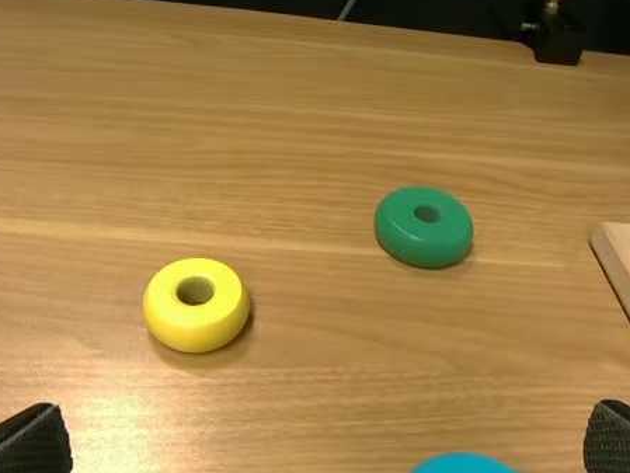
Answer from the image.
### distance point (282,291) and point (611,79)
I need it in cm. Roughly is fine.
45 centimetres

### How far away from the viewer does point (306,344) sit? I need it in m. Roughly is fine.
0.26 metres

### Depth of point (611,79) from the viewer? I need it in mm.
552 millimetres

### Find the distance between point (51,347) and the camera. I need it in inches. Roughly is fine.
10 inches

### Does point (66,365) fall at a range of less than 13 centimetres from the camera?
no

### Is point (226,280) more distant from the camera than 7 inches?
yes

